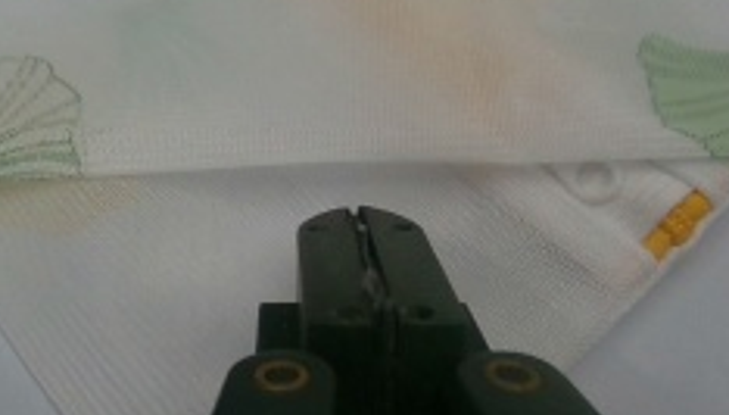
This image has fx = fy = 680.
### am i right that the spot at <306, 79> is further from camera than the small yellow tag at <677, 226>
yep

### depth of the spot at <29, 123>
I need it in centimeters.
13.5 centimeters

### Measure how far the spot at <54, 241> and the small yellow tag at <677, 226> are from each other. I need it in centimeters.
11.0 centimeters

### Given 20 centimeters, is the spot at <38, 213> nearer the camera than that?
yep

